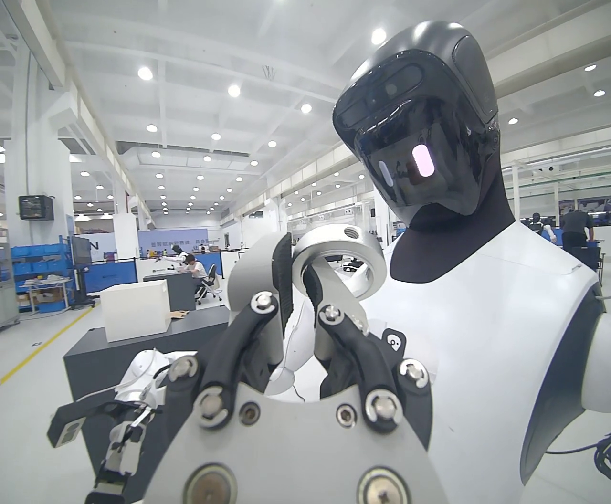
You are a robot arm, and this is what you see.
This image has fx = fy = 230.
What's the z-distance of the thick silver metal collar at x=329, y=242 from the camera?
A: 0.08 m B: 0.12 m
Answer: B
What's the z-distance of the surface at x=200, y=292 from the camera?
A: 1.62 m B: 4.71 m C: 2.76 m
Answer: B
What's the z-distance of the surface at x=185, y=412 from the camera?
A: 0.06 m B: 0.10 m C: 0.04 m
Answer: A
